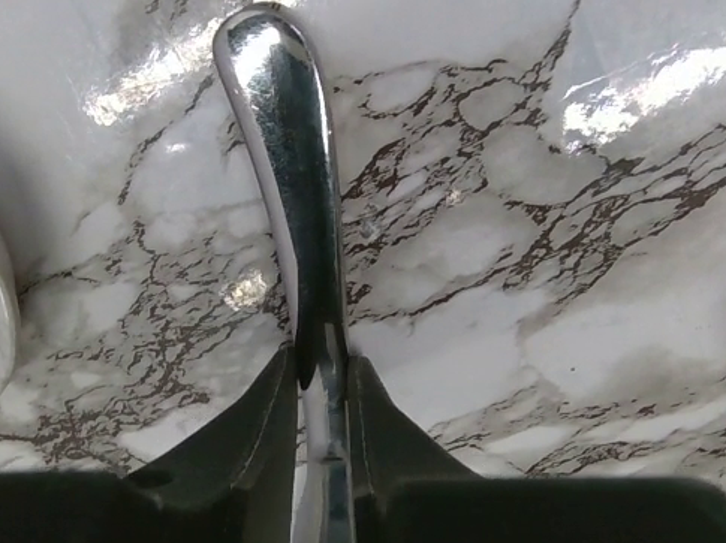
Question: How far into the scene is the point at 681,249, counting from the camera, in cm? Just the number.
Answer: 13.3

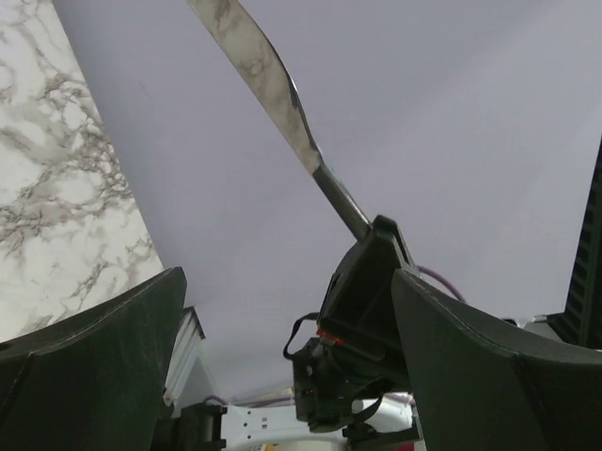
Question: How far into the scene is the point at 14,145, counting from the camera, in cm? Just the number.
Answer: 46.3

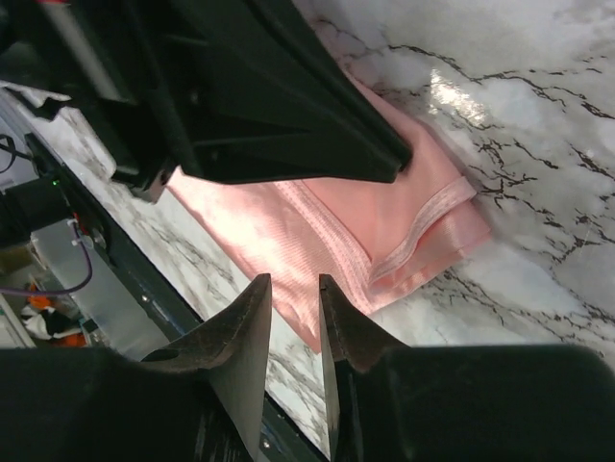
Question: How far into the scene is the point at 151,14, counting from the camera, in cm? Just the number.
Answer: 9.7

